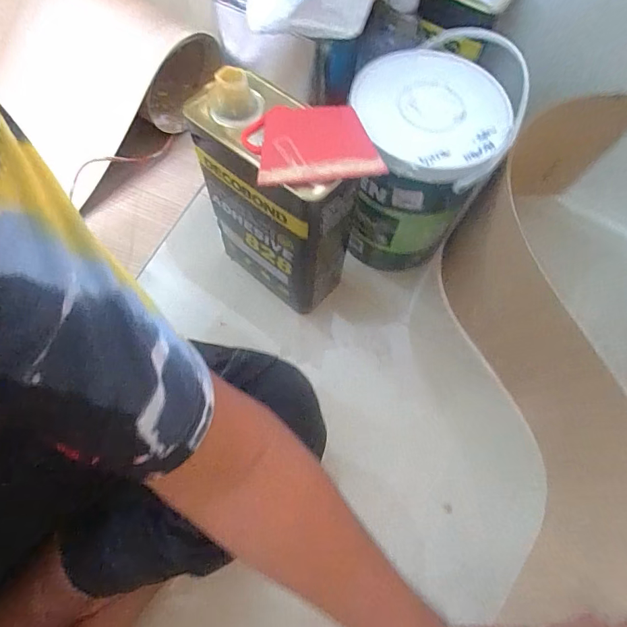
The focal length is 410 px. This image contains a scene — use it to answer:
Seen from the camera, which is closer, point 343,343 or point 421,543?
point 421,543

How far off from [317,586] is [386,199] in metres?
0.380

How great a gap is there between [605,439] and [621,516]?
0.221 feet

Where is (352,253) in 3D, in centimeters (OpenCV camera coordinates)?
(5.7, -8.8, 60.5)

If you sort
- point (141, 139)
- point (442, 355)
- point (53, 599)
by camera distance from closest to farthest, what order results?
1. point (53, 599)
2. point (442, 355)
3. point (141, 139)

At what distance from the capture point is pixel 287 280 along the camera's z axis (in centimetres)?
51.1

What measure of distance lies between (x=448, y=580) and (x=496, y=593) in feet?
0.158

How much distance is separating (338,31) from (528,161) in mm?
331

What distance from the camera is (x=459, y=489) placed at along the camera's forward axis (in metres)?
0.491

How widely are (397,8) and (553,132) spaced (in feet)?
0.814

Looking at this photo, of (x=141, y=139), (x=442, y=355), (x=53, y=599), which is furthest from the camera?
(x=141, y=139)

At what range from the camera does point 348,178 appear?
360 millimetres

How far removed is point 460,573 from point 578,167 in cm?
57.3

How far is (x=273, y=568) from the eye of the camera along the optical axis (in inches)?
10.56

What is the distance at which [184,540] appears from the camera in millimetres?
300

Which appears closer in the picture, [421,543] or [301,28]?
[301,28]

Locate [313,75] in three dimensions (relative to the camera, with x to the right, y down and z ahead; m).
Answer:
(0.000, -0.292, 0.504)

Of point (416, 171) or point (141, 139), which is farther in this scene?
point (141, 139)

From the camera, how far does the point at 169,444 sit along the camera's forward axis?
19.8 cm

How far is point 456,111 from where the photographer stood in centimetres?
43.8

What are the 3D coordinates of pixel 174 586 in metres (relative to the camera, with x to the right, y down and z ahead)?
(-0.149, 0.293, 0.442)

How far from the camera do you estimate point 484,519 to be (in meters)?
0.473

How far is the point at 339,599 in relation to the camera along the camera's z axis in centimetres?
28.4
